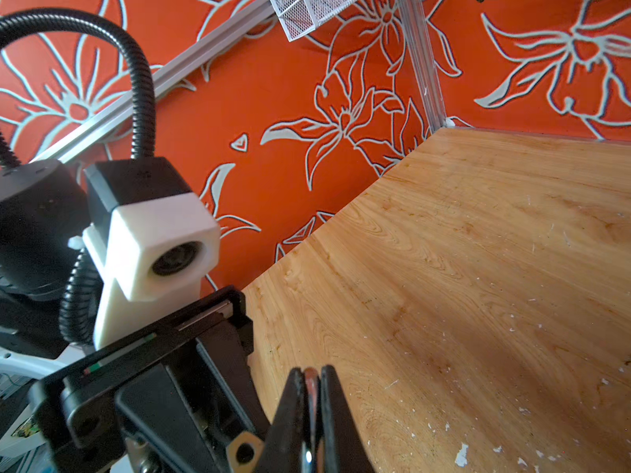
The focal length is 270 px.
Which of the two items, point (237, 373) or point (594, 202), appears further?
point (594, 202)

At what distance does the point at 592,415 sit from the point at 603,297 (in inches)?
4.88

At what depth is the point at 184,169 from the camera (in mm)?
562

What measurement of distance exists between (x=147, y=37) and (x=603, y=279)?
29.55 inches

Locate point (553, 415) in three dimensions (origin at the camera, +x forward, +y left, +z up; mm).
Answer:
(260, -226, -159)

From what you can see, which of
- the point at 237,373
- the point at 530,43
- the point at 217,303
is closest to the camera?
the point at 237,373

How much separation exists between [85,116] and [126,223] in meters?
0.560

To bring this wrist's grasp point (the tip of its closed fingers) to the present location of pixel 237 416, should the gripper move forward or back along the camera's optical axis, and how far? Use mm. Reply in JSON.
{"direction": "forward", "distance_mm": 27}

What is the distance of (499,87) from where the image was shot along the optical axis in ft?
1.816

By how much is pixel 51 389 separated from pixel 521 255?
481 mm

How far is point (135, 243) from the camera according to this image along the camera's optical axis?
8.4 cm

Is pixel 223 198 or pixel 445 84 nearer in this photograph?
pixel 223 198

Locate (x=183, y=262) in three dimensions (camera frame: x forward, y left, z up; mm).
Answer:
(107, 54, -10)

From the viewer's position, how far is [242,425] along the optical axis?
0.121m

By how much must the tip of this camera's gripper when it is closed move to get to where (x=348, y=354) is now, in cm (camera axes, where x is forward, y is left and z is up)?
(30.8, -5.1, -11.8)

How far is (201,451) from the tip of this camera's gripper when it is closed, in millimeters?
54

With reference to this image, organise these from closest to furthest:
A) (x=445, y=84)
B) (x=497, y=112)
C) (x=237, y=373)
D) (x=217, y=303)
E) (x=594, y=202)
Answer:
(x=237, y=373)
(x=217, y=303)
(x=594, y=202)
(x=497, y=112)
(x=445, y=84)

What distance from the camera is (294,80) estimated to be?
1.894ft

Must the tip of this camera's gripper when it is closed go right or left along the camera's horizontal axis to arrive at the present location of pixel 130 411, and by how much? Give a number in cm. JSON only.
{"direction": "left", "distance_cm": 7.2}

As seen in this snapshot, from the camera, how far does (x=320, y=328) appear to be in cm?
46.3

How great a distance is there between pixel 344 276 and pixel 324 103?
1.263 ft

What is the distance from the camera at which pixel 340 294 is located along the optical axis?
494 mm

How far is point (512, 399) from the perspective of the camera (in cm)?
28.1

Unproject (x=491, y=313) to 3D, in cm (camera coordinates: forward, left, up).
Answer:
(34.5, -22.4, -9.2)

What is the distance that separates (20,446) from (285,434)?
0.953 metres

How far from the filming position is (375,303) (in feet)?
1.452
